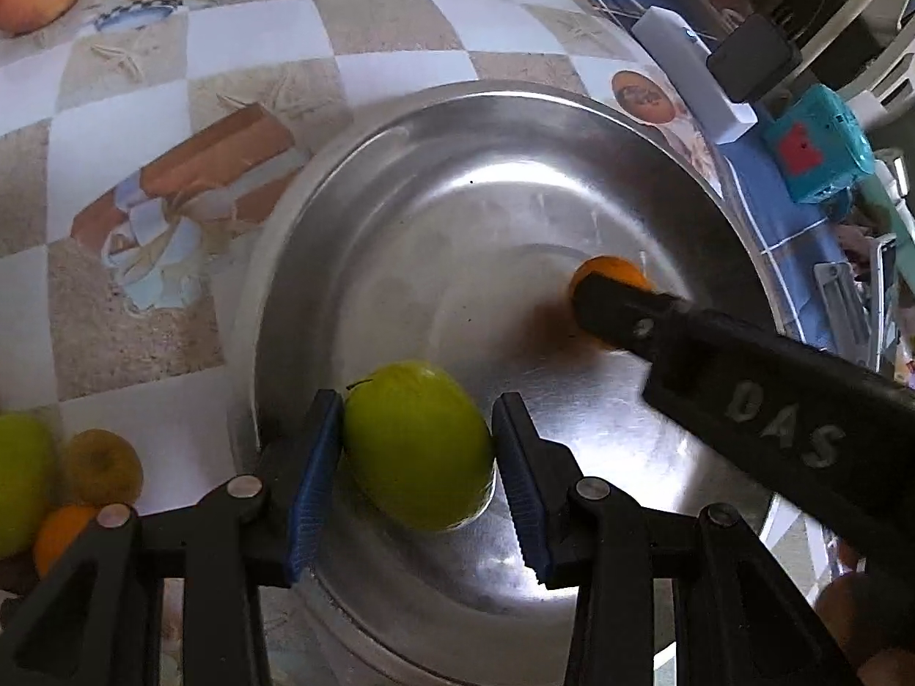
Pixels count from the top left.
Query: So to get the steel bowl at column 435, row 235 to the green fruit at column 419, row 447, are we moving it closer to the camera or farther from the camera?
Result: Closer.
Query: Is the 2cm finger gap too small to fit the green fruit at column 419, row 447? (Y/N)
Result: Y.
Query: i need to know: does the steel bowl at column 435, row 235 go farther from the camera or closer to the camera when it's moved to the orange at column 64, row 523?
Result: Closer.
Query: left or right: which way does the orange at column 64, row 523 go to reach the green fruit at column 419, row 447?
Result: Right.
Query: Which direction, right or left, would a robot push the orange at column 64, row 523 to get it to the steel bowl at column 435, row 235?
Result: Right.
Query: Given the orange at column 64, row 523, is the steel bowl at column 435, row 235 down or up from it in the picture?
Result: Up.
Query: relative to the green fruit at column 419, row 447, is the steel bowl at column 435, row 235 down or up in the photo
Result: Up.
